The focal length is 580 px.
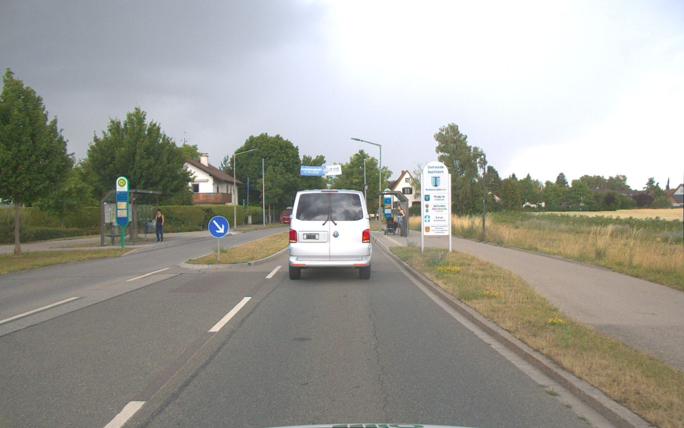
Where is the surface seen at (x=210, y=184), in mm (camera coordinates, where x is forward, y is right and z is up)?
(75107, -17944, 3255)

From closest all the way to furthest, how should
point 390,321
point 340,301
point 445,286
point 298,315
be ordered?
point 390,321
point 298,315
point 340,301
point 445,286

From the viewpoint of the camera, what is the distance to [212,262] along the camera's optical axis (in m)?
15.8

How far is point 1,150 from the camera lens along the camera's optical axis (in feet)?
70.3

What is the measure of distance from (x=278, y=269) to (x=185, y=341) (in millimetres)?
8401

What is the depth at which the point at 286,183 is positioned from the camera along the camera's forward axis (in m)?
70.2

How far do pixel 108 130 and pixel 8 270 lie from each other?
50.9ft

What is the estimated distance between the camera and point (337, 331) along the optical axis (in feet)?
24.2

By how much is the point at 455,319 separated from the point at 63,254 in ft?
68.4

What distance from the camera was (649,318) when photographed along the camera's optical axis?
791 cm

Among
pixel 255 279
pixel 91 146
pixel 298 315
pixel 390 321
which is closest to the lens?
pixel 390 321

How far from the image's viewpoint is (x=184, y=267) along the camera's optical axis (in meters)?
15.8

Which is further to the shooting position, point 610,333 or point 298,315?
point 298,315

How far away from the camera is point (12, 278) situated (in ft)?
48.6

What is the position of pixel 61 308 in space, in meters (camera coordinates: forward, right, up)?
(9.27, -4.61, -1.51)

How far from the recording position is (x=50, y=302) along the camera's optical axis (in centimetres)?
998

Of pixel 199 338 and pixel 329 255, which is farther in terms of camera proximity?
pixel 329 255

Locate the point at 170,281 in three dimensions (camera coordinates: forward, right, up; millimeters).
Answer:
(12542, -3872, -1484)

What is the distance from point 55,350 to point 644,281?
10886 mm

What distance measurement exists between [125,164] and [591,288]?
2630 cm

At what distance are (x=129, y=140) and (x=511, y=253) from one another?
21408 mm

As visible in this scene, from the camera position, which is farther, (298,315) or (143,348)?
(298,315)

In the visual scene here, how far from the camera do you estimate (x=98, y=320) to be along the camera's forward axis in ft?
26.9
